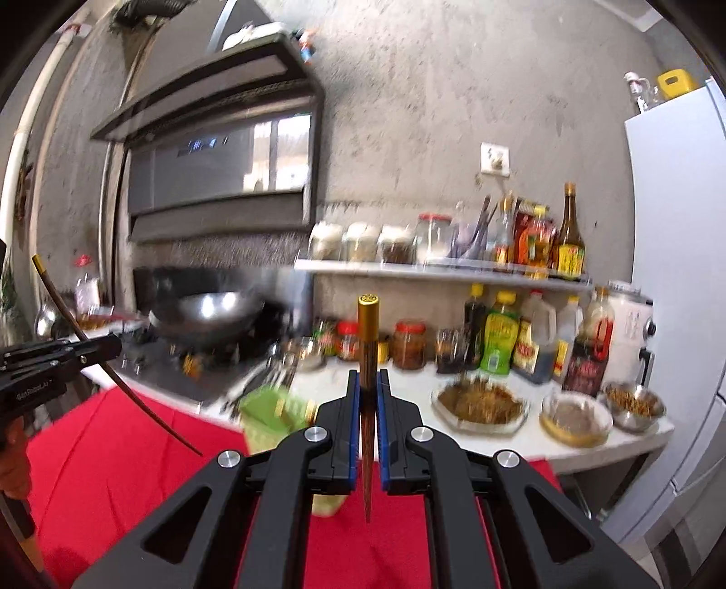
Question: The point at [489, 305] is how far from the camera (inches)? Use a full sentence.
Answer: In this image, the depth of the point at [489, 305] is roughly 29.1 inches.

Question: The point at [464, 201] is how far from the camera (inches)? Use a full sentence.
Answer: In this image, the depth of the point at [464, 201] is roughly 28.0 inches.

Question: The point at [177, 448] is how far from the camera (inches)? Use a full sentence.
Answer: In this image, the depth of the point at [177, 448] is roughly 14.6 inches.

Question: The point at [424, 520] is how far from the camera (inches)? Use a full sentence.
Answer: In this image, the depth of the point at [424, 520] is roughly 11.6 inches.

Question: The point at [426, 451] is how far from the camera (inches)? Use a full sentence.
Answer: In this image, the depth of the point at [426, 451] is roughly 2.7 inches.

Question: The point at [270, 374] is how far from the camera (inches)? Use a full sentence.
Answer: In this image, the depth of the point at [270, 374] is roughly 27.5 inches.

